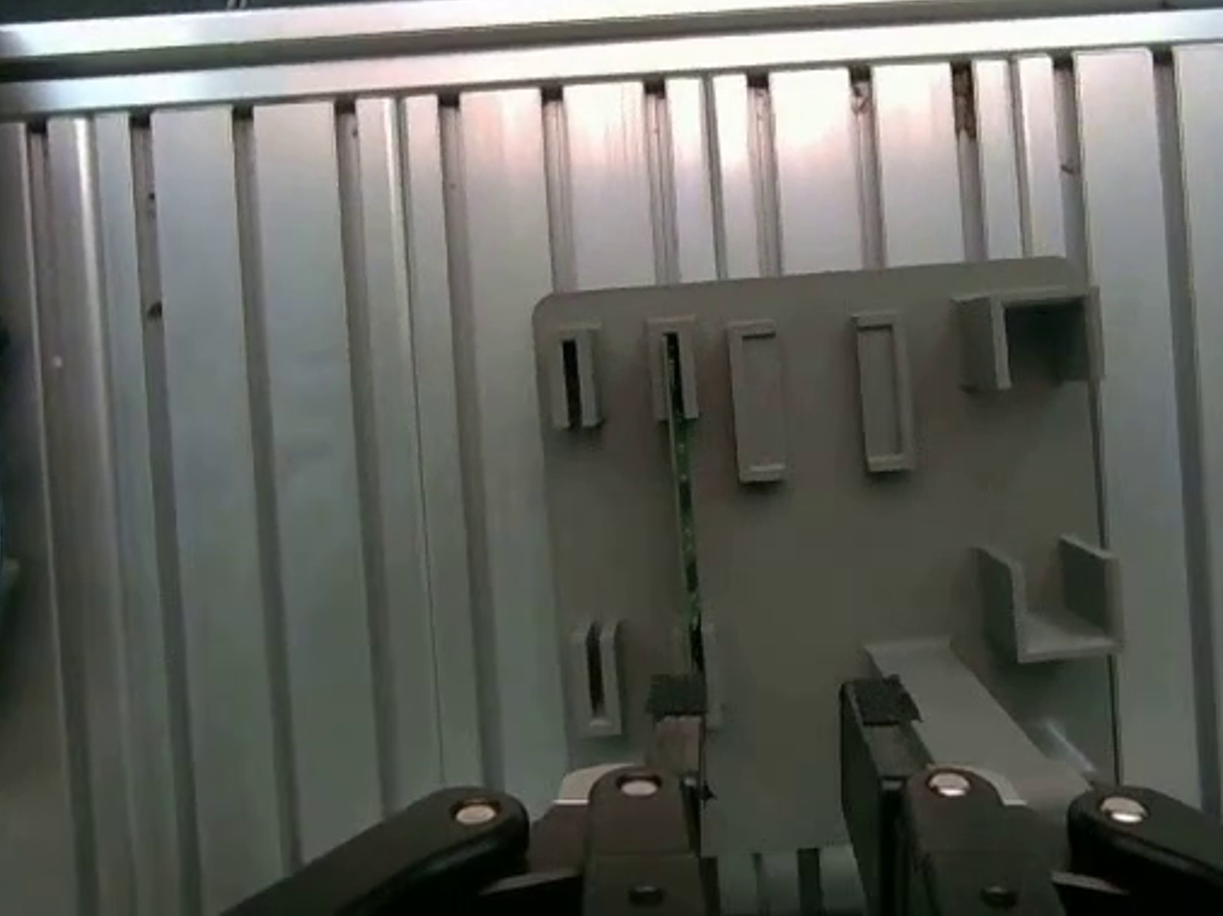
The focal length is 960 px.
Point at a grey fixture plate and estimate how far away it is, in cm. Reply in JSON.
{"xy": [866, 443], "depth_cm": 35.5}
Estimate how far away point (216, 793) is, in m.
0.364
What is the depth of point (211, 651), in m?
0.365
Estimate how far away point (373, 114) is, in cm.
36.8
